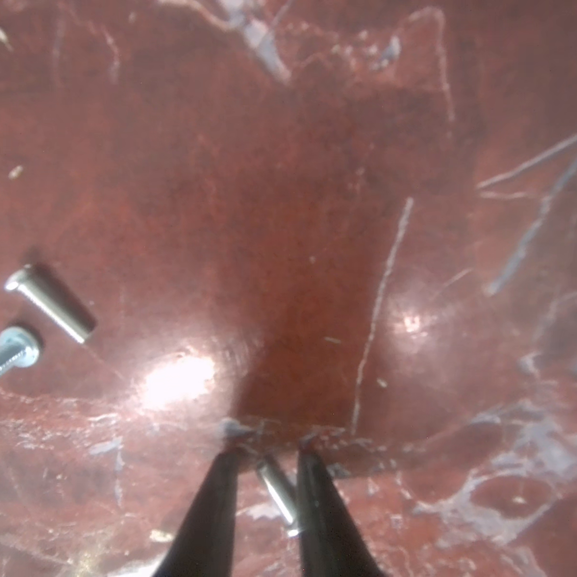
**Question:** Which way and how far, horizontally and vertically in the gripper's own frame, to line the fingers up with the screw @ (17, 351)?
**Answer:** Move the gripper 68 mm left and 33 mm up.

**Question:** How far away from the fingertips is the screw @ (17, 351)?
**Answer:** 76 mm, roughly.

